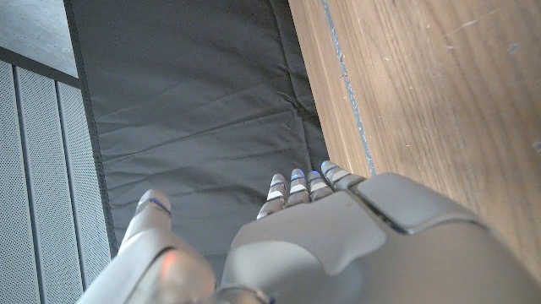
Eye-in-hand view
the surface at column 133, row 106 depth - 703 mm
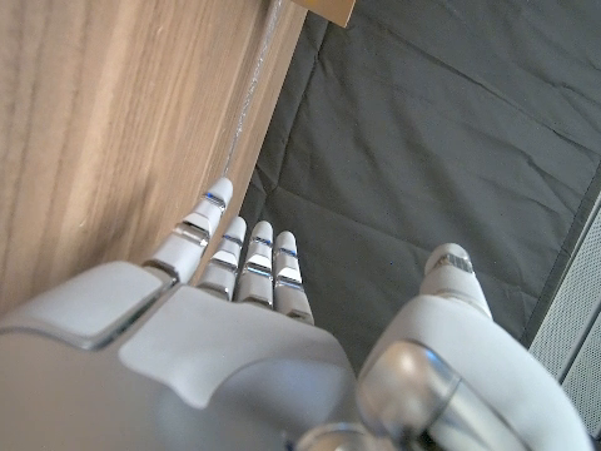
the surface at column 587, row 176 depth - 745 mm
